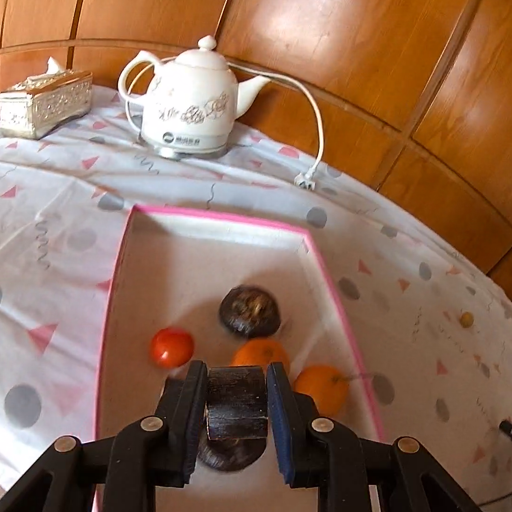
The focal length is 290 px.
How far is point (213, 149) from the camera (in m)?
0.41
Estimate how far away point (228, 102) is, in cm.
35.4
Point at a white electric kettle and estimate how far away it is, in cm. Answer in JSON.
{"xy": [194, 100], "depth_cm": 33.0}
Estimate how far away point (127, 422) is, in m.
0.16
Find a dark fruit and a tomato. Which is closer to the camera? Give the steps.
Dark fruit: pixel (249, 310), depth ≈ 21.5 cm
Tomato: pixel (171, 348), depth ≈ 18.0 cm
Compare the depths: 18.0 < 21.5
Closer: tomato
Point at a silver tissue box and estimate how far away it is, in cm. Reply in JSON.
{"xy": [33, 106], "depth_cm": 30.4}
